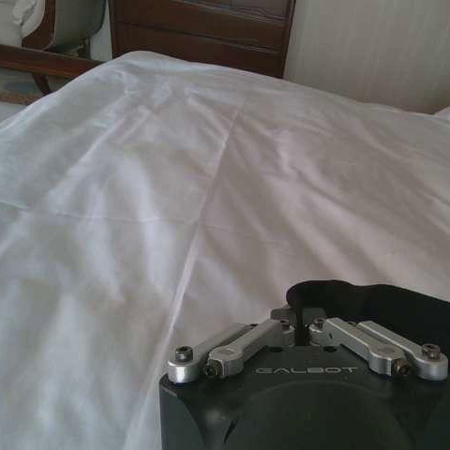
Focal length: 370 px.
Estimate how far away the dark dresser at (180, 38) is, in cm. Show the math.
Real span ≈ 112.3 cm
Opposite edges: (112, 38), (288, 38)
Apparent span = 288 - 112 = 176 px
Depth = focal length · real span / apparent span = 370 · 112.3 / 176 = 236.1 cm
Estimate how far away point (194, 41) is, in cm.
235.7
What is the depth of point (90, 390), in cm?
27.3
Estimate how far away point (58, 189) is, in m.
0.49
